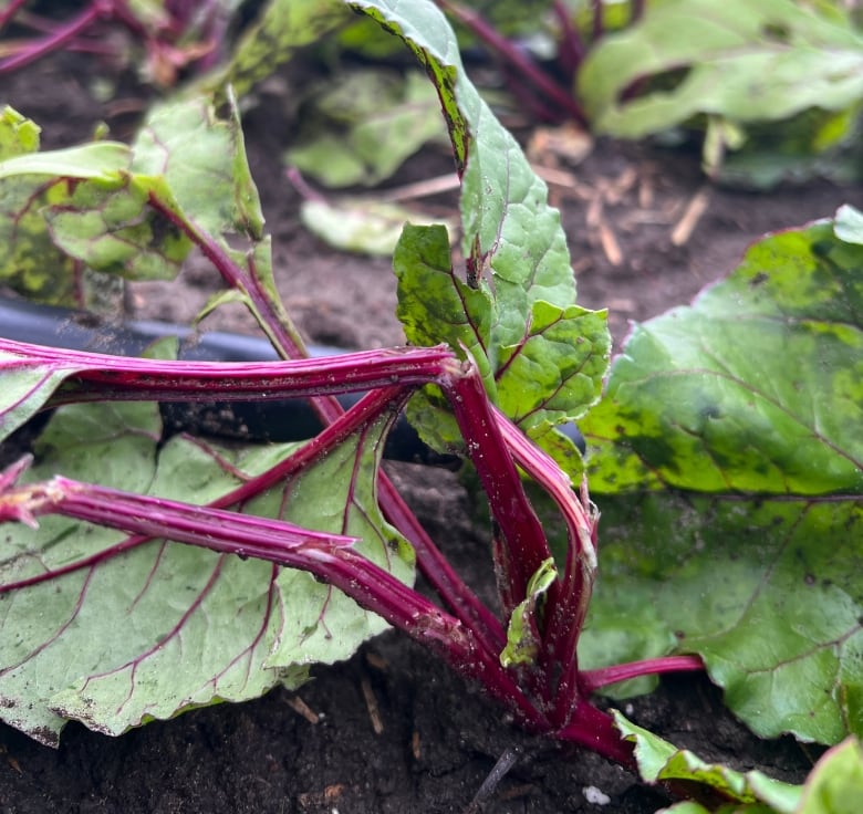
Question: What distance is the wood chip at <372, 706> from the camera at? Give it in cm.
Answer: Around 33.0 cm

Question: What distance is the large green leaf at <739, 603> from the camera at? Give it in cm.
Answer: Around 33.2 cm

Question: What distance is the pink stem at <329, 415> from the camera at? Give it in cm.
Answer: Around 33.2 cm

Question: What distance is the green leaf at <707, 774> from the camera at? Give it in cm.
Answer: Around 26.4 cm

Question: What distance is the spot at <269, 423> from the camera at? Give it in cm.
Answer: Around 34.8 cm

Question: What distance is the spot at <636, 639> from the camera at? Give it in cm.
Answer: Around 33.0 cm

Question: What's the distance between the wood chip at <372, 706> and the pink stem at <329, 415>? Give it in cm.
Answer: Around 7.9 cm

